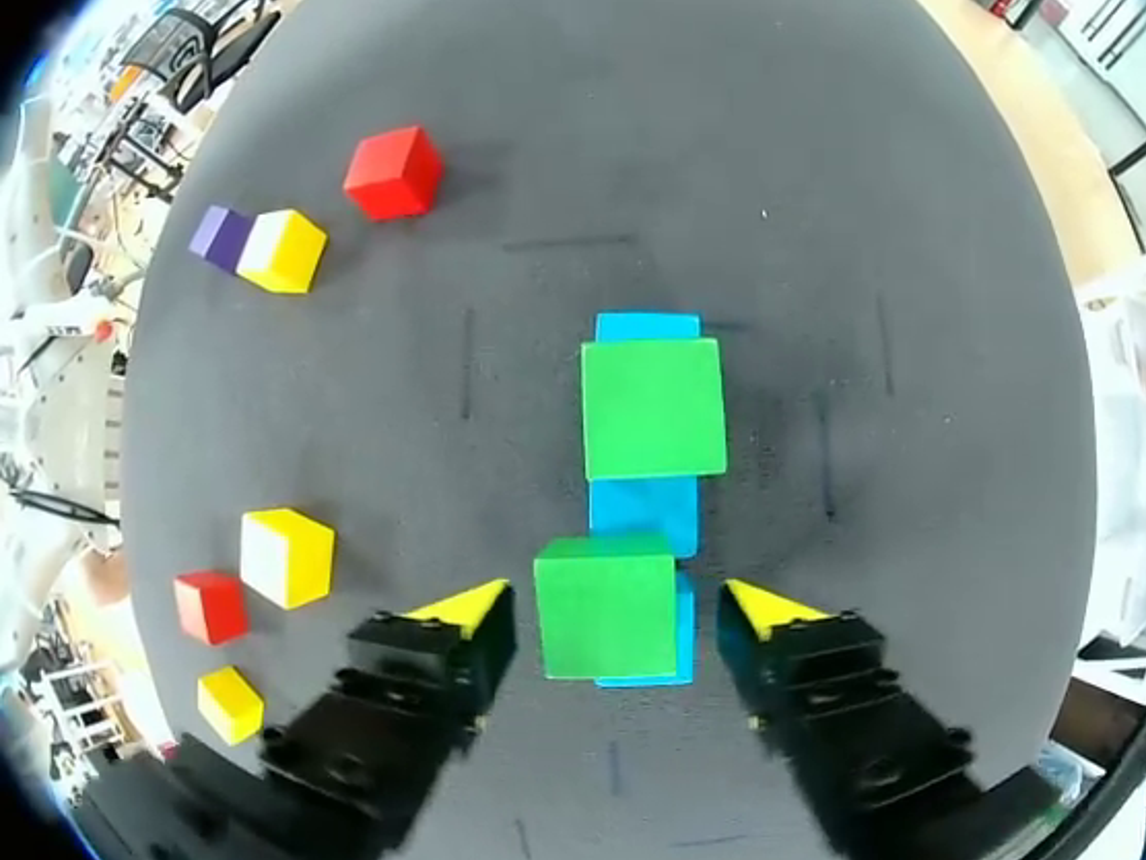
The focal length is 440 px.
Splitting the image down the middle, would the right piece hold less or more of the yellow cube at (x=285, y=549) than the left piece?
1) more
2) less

2

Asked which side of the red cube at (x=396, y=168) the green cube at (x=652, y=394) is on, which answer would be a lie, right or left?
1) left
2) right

1

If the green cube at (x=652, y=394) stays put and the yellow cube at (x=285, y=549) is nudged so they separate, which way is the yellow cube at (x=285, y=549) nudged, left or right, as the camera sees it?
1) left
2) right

1

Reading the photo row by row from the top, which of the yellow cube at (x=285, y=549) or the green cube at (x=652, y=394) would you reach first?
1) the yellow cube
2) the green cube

2

